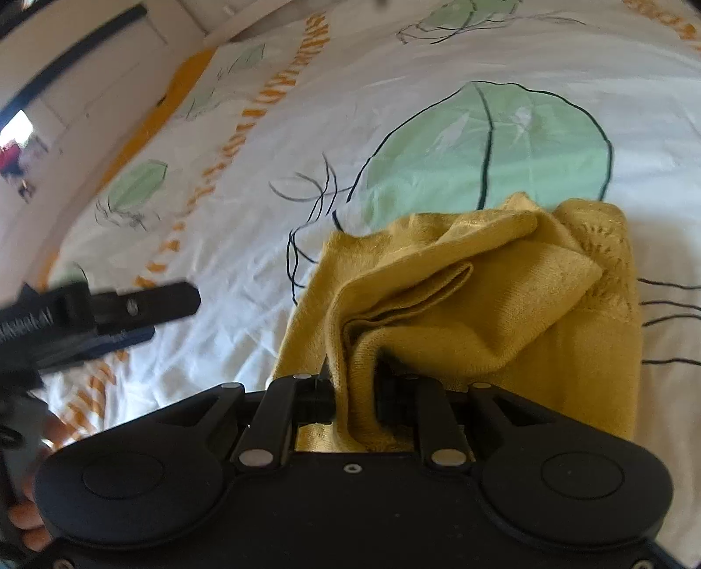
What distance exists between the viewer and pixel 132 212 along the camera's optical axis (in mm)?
493

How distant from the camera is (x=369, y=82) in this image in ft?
1.315

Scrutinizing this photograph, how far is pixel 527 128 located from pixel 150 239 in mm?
534

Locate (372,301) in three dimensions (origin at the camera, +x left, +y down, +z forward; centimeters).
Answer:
(-0.6, 0.5, 10.9)

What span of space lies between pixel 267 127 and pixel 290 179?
19.5cm

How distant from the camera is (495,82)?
27.3 cm

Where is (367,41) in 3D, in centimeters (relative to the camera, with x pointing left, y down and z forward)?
(-2.7, -50.3, 52.7)

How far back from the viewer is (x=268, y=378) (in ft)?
0.689

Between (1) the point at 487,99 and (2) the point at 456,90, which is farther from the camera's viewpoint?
(2) the point at 456,90

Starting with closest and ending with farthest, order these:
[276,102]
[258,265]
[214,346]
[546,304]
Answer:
1. [546,304]
2. [214,346]
3. [258,265]
4. [276,102]

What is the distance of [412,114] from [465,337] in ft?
0.937

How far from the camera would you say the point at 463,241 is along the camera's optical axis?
4.38 inches

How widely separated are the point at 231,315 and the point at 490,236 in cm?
21.8

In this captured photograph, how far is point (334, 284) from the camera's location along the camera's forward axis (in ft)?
0.749

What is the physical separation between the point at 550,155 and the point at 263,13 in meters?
1.006

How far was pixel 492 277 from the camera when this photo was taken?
11.4 cm

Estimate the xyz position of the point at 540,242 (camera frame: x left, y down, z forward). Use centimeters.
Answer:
(-7.6, -1.9, 11.8)

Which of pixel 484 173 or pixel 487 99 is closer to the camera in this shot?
pixel 484 173

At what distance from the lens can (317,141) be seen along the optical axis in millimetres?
364

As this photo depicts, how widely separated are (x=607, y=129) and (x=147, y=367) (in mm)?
473

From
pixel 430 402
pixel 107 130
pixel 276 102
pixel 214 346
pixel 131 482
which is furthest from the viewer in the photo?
pixel 107 130

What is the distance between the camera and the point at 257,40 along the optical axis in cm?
74.2

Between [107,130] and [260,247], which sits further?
[107,130]
